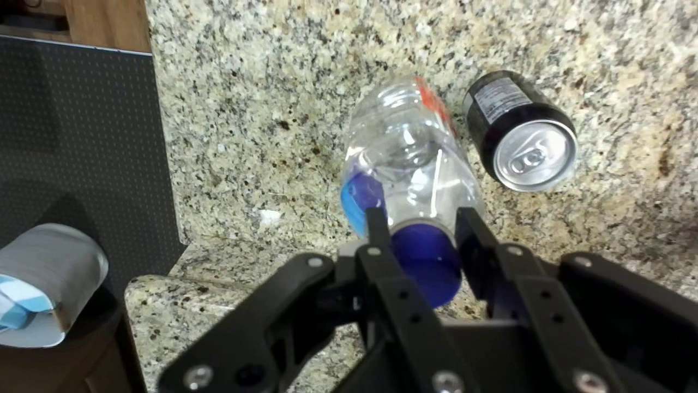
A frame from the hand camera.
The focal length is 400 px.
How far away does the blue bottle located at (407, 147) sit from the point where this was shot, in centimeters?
roughly 19.7 cm
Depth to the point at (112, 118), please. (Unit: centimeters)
roughly 136.9 cm
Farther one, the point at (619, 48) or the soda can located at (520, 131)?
the point at (619, 48)
